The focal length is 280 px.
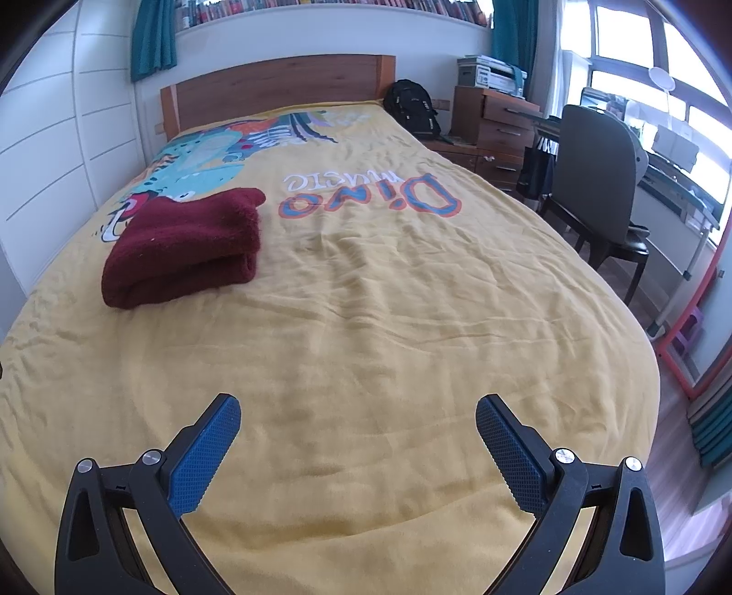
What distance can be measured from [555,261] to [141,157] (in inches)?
94.51

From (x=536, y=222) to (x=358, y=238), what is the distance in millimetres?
397

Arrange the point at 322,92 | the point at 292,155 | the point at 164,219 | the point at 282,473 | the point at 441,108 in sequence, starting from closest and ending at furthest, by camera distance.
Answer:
1. the point at 282,473
2. the point at 164,219
3. the point at 292,155
4. the point at 322,92
5. the point at 441,108

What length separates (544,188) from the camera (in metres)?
1.362

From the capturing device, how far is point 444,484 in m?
0.181

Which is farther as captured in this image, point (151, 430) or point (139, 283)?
point (139, 283)

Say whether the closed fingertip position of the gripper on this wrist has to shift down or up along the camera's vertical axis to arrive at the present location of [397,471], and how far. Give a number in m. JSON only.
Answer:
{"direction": "down", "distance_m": 0.084}

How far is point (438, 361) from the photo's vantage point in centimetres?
25.9

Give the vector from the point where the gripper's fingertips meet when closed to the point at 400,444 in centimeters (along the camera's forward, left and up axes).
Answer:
(7.6, -3.1, -6.6)

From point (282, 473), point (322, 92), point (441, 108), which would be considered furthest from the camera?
point (441, 108)

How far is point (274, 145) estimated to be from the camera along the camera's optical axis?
0.972 meters

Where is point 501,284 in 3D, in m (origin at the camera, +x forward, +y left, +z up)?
(0.331, -0.181, 0.038)

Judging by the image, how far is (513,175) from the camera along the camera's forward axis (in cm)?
155.1

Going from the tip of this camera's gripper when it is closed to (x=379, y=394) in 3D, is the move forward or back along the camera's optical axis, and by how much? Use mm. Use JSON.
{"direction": "forward", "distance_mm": 104}

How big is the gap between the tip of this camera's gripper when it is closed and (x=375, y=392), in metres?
0.110

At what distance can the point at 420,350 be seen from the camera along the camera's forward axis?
266 millimetres

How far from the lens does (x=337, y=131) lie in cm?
109.8

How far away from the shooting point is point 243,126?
117.0cm

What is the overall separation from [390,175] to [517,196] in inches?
60.15

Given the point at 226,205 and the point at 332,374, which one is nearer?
the point at 332,374

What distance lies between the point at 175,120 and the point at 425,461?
2175mm

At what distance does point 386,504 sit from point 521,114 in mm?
1868

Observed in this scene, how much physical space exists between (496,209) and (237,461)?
23.77 inches

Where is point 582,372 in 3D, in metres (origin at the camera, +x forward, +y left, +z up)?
(0.231, -0.239, -0.063)

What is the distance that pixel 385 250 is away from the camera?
372mm

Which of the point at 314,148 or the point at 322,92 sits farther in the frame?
the point at 322,92

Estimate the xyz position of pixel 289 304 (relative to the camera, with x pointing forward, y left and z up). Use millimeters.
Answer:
(304, 78, 10)
